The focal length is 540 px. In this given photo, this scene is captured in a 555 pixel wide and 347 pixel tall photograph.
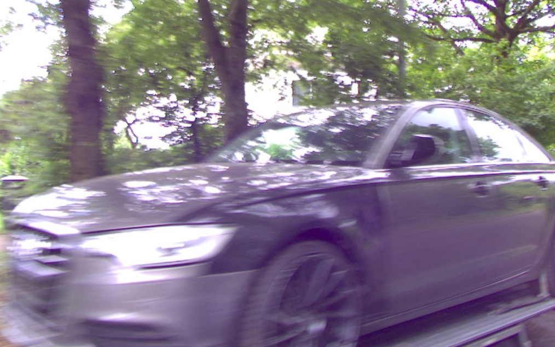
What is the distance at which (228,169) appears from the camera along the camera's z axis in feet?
8.74

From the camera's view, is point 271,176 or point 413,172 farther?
point 413,172

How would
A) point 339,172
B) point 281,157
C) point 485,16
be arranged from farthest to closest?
point 485,16 > point 281,157 > point 339,172

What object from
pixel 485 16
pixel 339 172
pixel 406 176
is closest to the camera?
pixel 339 172

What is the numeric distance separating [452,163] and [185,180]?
1.74 meters

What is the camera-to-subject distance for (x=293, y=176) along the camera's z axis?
2528 mm

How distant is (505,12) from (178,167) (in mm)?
14513

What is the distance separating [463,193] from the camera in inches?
127

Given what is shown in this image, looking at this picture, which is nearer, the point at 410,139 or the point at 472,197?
the point at 410,139

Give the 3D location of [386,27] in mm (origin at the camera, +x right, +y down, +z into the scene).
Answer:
(1265, -1650, 6470)

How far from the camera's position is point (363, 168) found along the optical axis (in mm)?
2749

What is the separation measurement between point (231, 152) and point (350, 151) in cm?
107

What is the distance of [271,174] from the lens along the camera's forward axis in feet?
8.15

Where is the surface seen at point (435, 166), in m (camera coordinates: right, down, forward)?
(0.87, -0.04, 3.15)

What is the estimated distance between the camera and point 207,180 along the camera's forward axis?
2380mm

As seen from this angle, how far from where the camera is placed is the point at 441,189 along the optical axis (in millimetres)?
3131

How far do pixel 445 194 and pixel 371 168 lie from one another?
57 centimetres

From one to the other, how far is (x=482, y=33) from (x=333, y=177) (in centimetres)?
1438

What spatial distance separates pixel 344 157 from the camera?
3.07 meters

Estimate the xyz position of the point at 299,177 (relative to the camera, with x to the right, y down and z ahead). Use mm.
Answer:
(96, 13, 2461)

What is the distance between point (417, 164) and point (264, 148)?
940mm

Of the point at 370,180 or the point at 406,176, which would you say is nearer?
the point at 370,180

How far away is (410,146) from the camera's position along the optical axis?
3002mm
